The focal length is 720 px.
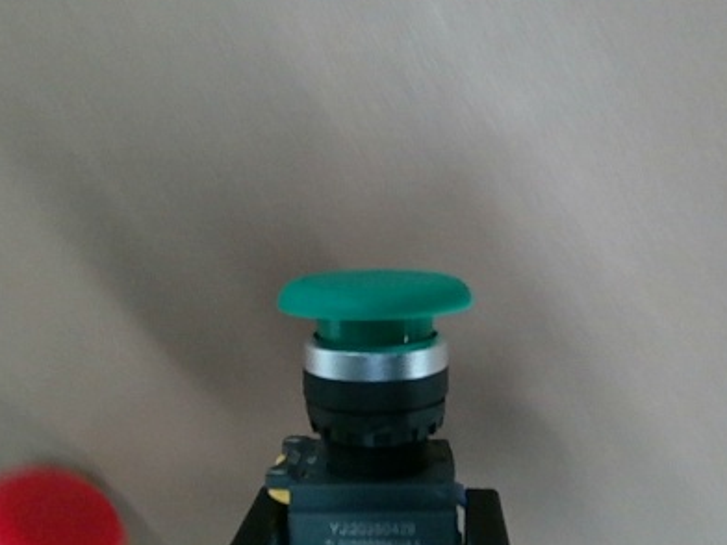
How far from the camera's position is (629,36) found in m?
0.176

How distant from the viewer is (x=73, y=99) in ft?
0.626

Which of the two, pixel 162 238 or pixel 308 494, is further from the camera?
pixel 162 238

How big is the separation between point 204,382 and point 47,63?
0.302 ft

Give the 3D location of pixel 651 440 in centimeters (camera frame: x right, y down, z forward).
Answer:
(8.1, 4.7, 19.4)

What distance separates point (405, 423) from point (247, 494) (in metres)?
0.082

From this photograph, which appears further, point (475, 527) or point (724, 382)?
point (724, 382)

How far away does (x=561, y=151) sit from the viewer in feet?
0.599

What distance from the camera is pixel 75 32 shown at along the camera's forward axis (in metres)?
0.188

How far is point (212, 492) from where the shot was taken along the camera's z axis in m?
0.207

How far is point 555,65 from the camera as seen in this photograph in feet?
0.588

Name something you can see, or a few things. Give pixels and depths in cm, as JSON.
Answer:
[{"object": "round green-capped pushbutton", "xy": [371, 401], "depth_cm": 14.1}]

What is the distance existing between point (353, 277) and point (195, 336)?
0.208ft

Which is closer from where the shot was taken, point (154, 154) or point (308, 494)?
point (308, 494)

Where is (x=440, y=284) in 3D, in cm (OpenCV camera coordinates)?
(1.6, 0.3, 14.9)

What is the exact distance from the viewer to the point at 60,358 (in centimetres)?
20.3

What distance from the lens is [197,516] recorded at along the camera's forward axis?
0.208m

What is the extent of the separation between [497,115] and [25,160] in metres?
0.123
